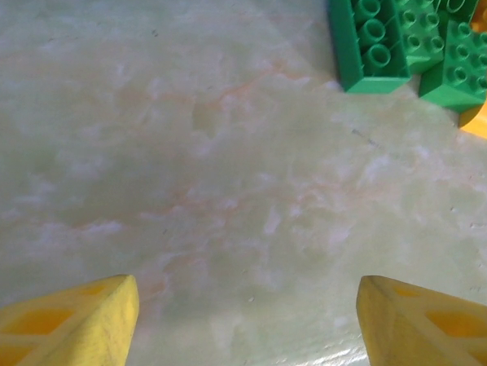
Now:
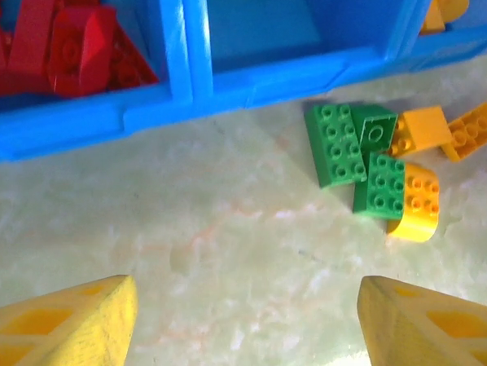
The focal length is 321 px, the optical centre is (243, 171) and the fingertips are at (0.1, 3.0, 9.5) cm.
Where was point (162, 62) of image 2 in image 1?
out of view
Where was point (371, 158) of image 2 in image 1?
[450, 27]
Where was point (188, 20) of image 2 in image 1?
out of view
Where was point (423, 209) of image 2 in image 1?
out of view
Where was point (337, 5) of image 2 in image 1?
out of view
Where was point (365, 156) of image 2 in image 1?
[442, 27]
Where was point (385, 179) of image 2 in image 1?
[468, 51]
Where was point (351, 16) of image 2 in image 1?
out of view
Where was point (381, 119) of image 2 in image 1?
out of view
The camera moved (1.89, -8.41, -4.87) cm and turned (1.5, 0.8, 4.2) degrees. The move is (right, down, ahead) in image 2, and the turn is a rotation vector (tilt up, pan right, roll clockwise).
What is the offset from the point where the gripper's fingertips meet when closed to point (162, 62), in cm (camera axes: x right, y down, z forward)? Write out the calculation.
Same point in image 1: out of view, so can't triangulate
Depth by eye ≈ 18.6 cm
Right of the camera = (x - centre x) * depth / focal length = (162 - 243) * 18.6 / 321 = -4.7 cm
Down from the camera = (y - centre y) * depth / focal length = (62 - 171) * 18.6 / 321 = -6.3 cm
From the fingertips = (right, down, depth) - fingertips = (-4.7, -6.3, 18.6) - (0.1, 3.0, 9.5) = (-4.8, -9.3, 9.1) cm
Would closing now pinch that exact spot? no
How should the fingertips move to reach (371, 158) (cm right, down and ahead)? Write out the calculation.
Same point in image 1: (450, 27)
Lens distortion: small
Corrected for the turn = (450, 27) rotated by (-1.5, -0.8, -4.2) degrees = (431, 24)
Disparity in y = 24 - 158 = -134 px
Pixels from centre = 24 - 171 = -147 px
Depth = (focal length * move down - pixels from centre * move ahead) / disparity = (321 * (-8.41) - (-147) * (-4.87)) / (-134) = (-2699.61 - 715.89) / (-134) = -3415.5 / (-134) = 25.5 cm
Right of the camera = (x - centre x) * depth / focal length = (371 - 243) * 25.5 / 321 = 10.2 cm
Down from the camera = (y - centre y) * depth / focal length = (158 - 171) * 25.5 / 321 = -1.0 cm
From the fingertips = (right, down, depth) - fingertips = (10.2, -1.0, 25.5) - (0.1, 3.0, 9.5) = (10.1, -4.0, 16.0) cm
Would closing now pinch that exact spot? no
